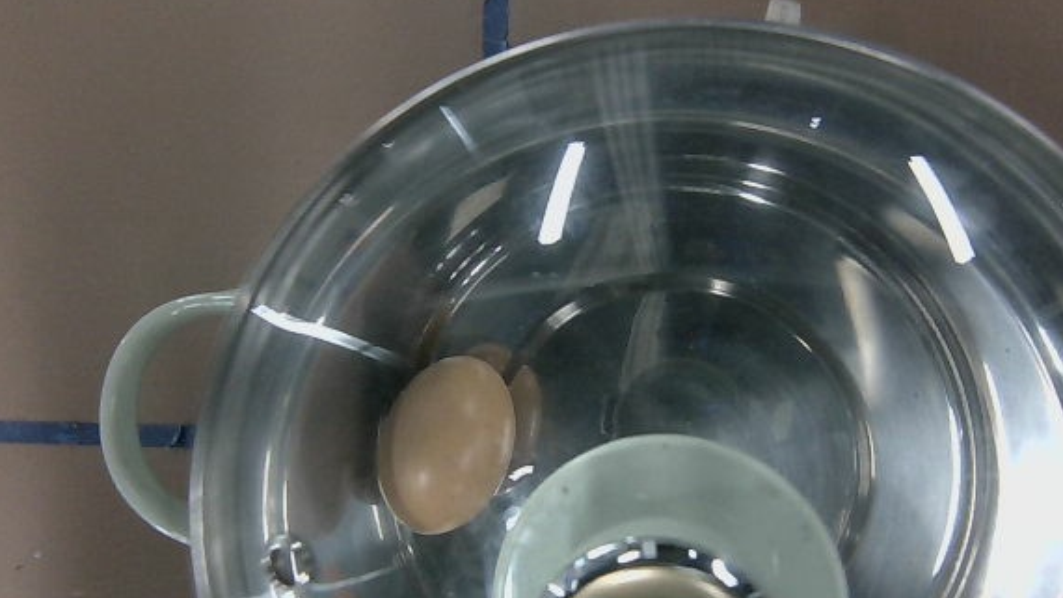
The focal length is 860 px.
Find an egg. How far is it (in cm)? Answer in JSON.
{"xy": [445, 440], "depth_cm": 26.8}
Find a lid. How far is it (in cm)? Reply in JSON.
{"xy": [767, 244], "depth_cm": 26.6}
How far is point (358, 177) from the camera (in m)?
0.210
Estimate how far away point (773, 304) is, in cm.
28.1
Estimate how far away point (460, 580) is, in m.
0.292
